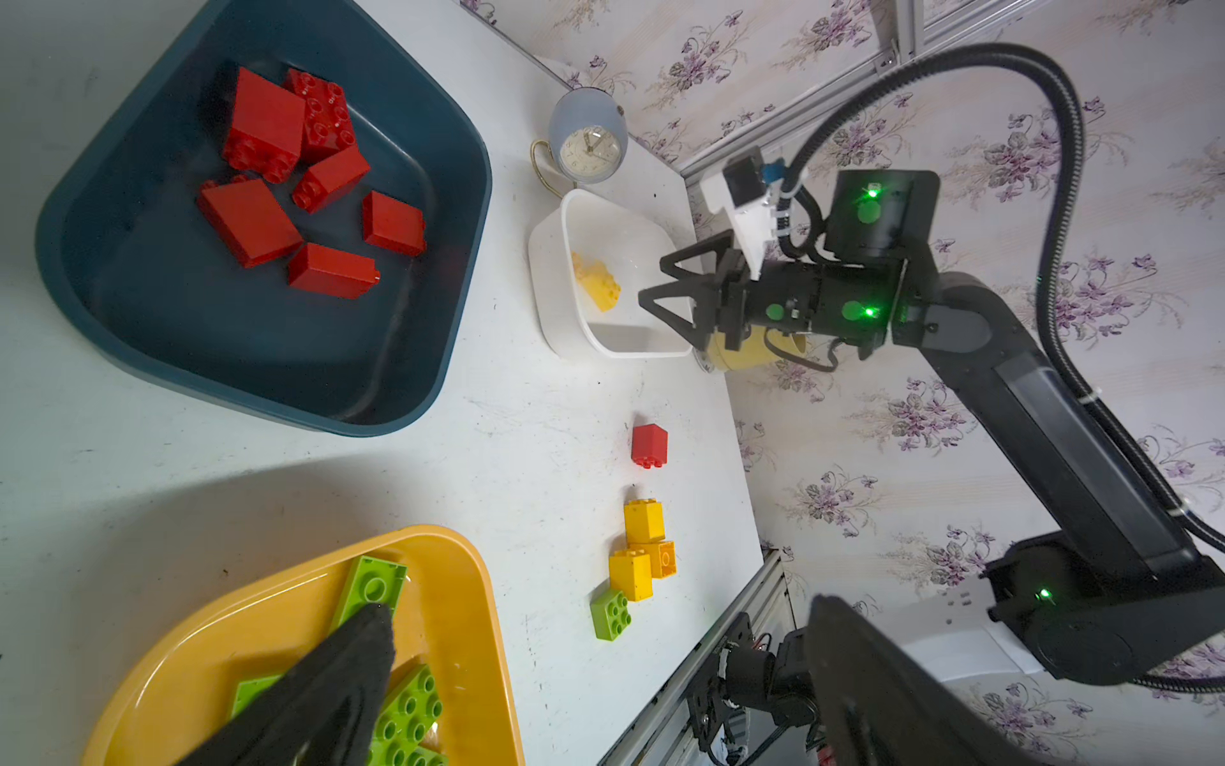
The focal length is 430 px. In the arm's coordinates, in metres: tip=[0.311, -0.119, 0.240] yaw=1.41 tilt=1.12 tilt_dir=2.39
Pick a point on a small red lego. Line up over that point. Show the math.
Small red lego: at (393, 221)
Spot straight below the gripper: (277, 592)
Offset right in the picture ≈ 0.013 m
Offset up in the picture ≈ 0.230 m
Picture right, in the arm's axes = (cos(yaw), sin(yaw)) = (cos(1.41), sin(1.41)) = (0.160, 0.987)
Picture up, in the arm's axes = (-sin(yaw), cos(yaw)) = (-0.987, 0.160)
Move = offset right × picture right + offset up × picture up = 0.013 × (0.160, 0.987) + 0.230 × (-0.987, 0.160) = (-0.225, 0.050) m
New position = tip + move = (0.311, -0.119) + (-0.225, 0.050) = (0.086, -0.069) m
Distance to move = √((-0.225)² + 0.050²) = 0.230 m
Already lined up (within 0.02 m)? 0.230 ≥ 0.02, so no
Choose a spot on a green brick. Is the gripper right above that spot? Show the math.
Green brick: at (610, 608)
Spot straight below the gripper: (277, 592)
Offset right in the picture ≈ 0.273 m
Offset up in the picture ≈ -0.026 m
Picture right, in the arm's axes = (cos(yaw), sin(yaw)) = (cos(1.41), sin(1.41)) = (0.160, 0.987)
Picture up, in the arm's axes = (-sin(yaw), cos(yaw)) = (-0.987, 0.160)
Move = offset right × picture right + offset up × picture up = 0.273 × (0.160, 0.987) + (-0.026) × (-0.987, 0.160) = (0.069, 0.265) m
New position = tip + move = (0.311, -0.119) + (0.069, 0.265) = (0.380, 0.146) m
Distance to move = √(0.069² + 0.265²) = 0.274 m
Lined up (within 0.02 m)? 0.274 ≥ 0.02, so no
